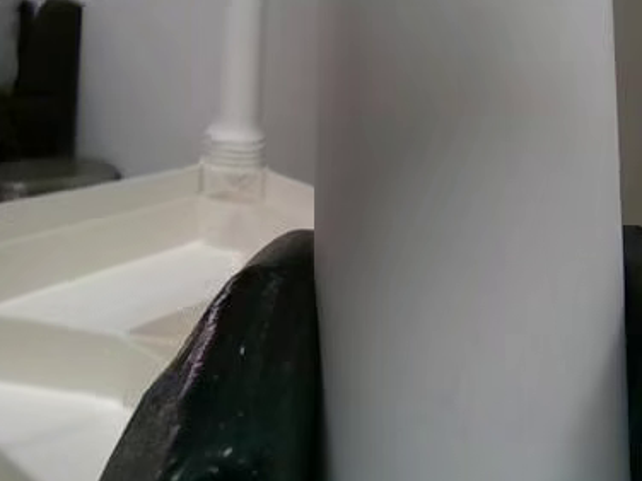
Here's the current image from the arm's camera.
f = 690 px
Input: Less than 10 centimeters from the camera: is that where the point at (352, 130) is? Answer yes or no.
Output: Yes
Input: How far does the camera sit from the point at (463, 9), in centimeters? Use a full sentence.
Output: The camera is separated from the point at (463, 9) by 6.3 centimeters.
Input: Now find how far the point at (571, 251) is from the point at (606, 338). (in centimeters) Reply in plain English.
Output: Straight-line distance, the point at (606, 338) to the point at (571, 251): 1.0 centimeters.
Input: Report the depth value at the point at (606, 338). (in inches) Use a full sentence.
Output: The z-distance from the camera to the point at (606, 338) is 2.7 inches.
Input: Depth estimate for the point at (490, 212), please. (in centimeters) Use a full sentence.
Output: Relative to the camera, the point at (490, 212) sits at a depth of 6.5 centimeters.
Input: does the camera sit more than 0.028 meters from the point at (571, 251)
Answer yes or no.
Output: Yes
